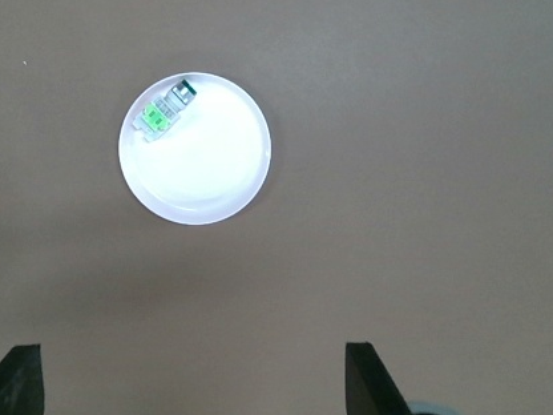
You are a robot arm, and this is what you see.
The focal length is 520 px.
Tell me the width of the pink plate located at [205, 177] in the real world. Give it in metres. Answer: 0.185 metres
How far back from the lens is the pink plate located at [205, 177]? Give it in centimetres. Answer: 64.3 centimetres
